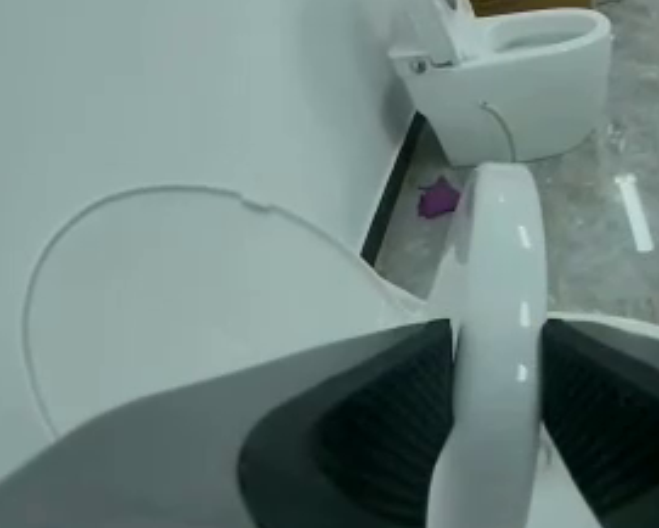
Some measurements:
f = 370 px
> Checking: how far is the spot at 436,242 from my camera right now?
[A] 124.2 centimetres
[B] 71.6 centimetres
[A] 124.2 centimetres
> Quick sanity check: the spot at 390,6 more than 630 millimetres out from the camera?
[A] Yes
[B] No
[A] Yes
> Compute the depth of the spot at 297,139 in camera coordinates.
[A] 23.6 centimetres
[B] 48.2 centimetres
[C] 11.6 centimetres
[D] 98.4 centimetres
[D] 98.4 centimetres
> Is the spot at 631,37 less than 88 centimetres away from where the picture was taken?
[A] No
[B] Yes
[A] No
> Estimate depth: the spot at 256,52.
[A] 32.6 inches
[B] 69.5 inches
[A] 32.6 inches
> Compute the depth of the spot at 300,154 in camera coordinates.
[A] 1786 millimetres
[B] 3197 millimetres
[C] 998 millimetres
[C] 998 millimetres
